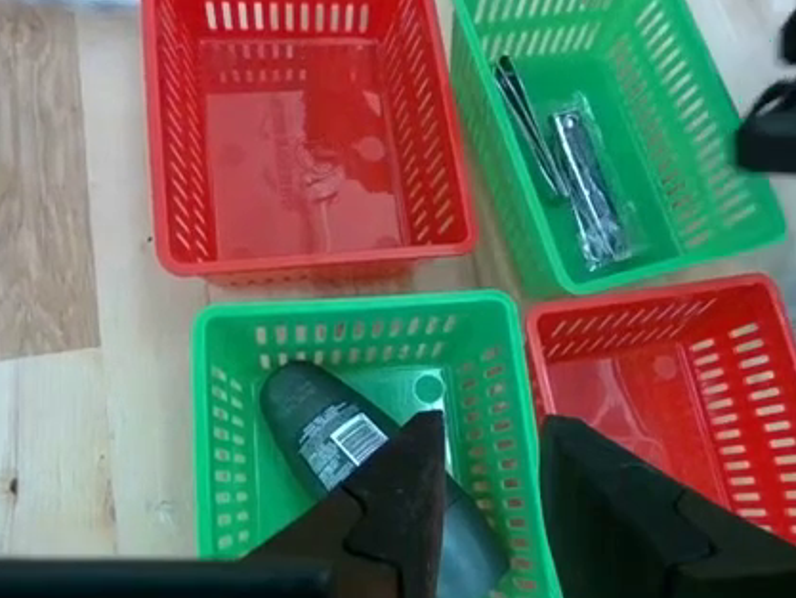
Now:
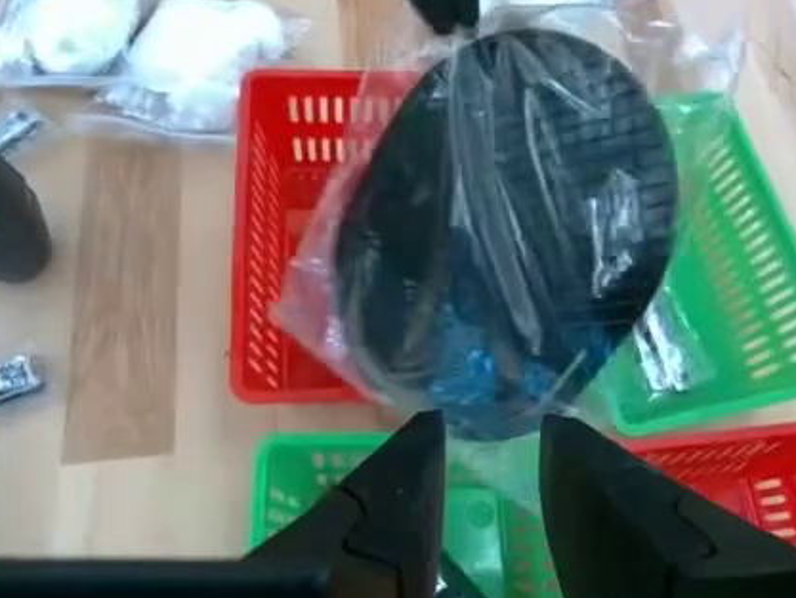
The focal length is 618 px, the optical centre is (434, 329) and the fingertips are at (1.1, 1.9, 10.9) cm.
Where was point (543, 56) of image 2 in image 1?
out of view
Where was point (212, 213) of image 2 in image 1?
[119, 87]
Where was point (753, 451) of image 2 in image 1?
[689, 311]
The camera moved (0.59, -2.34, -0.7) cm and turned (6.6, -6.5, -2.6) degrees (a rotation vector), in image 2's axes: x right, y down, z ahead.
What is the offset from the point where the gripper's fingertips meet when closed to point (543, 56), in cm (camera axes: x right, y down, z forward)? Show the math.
Match in image 1: out of view, so can't triangulate
Depth ≈ 11.9 cm
Right of the camera = (x − centre x) × depth ÷ focal length = (543 − 434) × 11.9 ÷ 618 = 2.1 cm
Down from the camera = (y − centre y) × depth ÷ focal length = (56 − 329) × 11.9 ÷ 618 = -5.3 cm
From the fingertips = (right, down, depth) − fingertips = (2.1, -5.3, 11.9) − (1.1, 1.9, 10.9) = (1.0, -7.2, 1.0) cm
Between the fingers? no
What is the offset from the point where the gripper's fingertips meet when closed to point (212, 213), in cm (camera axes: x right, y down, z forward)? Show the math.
Match in image 1: (119, 87)
Lens distortion: small
With the camera's turn undone = (119, 87) rotated by (-6.6, 6.5, 2.6) degrees = (221, 164)
Shift in y = 164 − 213 = -49 px
Pixels from centre = 164 − 329 = -165 px
Depth = (focal length × move down − pixels from centre × move ahead) ÷ shift = (618 × (-2.34) − (-165) × (-0.7)) ÷ (-49) = (-1446.12 − 115.5) ÷ (-49) = -1561.62 ÷ (-49) = 31.9 cm
Right of the camera = (x − centre x) × depth ÷ focal length = (212 − 434) × 31.9 ÷ 618 = -11.5 cm
Down from the camera = (y − centre y) × depth ÷ focal length = (213 − 329) × 31.9 ÷ 618 = -6.0 cm
From the fingertips = (right, down, depth) − fingertips = (-11.5, -6.0, 31.9) − (1.1, 1.9, 10.9) = (-12.6, -7.9, 21.0) cm
Between the fingers? no
